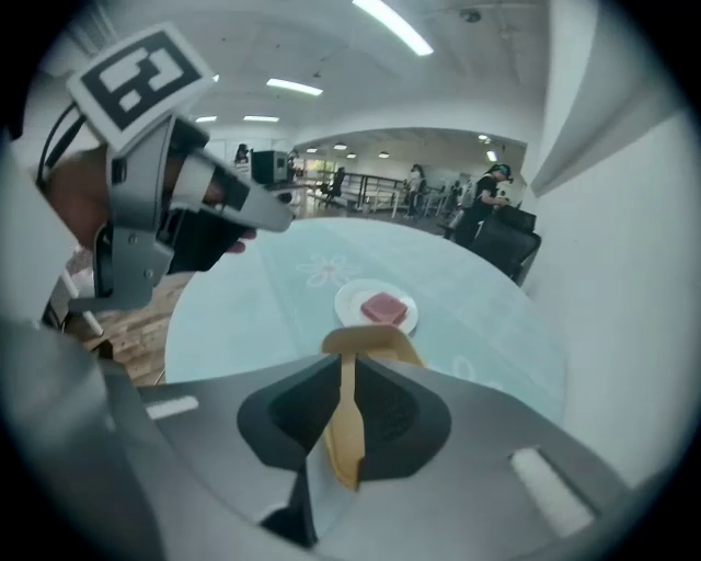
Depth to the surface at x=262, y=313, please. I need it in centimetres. 26.9 cm.
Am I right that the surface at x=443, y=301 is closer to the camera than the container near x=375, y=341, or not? No.
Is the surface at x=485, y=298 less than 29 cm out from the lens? No.
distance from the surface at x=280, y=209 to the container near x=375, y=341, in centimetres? 20.1 cm.
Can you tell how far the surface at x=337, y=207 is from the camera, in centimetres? 442.2 cm.
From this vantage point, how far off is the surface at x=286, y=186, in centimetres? 194.3 cm.
